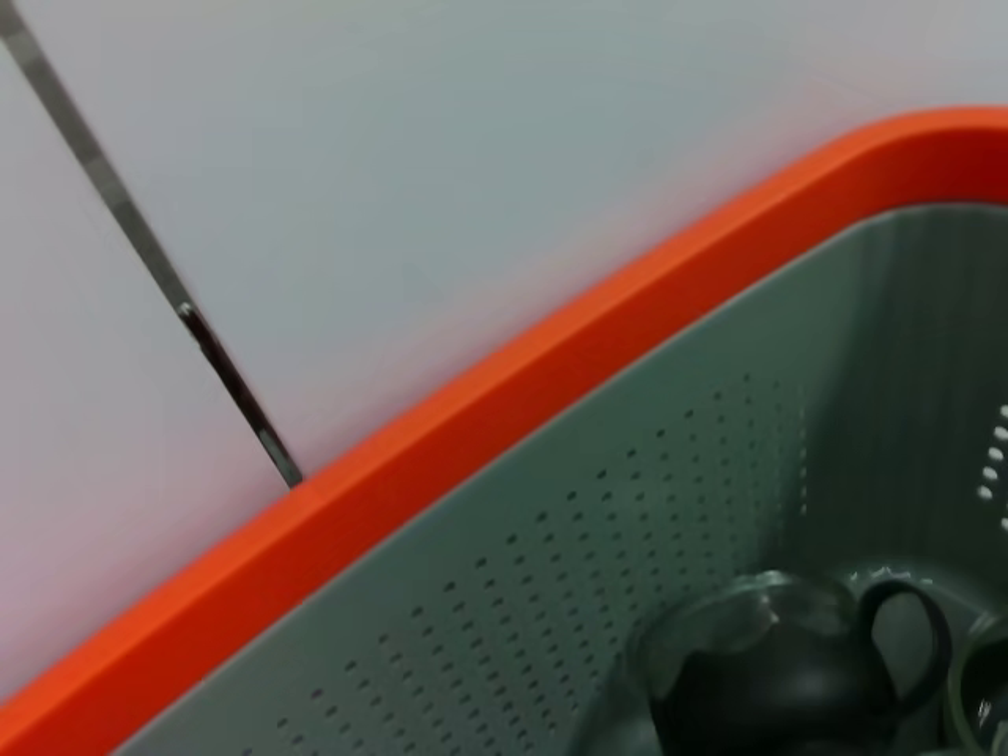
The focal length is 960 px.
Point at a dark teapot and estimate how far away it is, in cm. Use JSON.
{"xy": [767, 668], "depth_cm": 28.2}
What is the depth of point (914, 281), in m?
0.266
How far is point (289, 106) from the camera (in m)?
0.167
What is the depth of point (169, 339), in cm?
18.1
